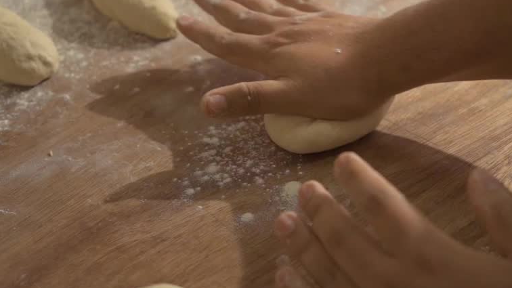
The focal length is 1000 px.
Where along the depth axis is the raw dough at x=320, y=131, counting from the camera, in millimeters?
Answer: about 803 mm
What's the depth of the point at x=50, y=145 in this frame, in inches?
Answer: about 32.1 in
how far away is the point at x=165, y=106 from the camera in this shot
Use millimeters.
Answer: about 861 mm
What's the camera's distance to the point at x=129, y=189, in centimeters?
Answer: about 78.1 cm
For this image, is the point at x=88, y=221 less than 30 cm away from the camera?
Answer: nope
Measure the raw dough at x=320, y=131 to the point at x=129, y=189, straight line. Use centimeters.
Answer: about 15.6 cm
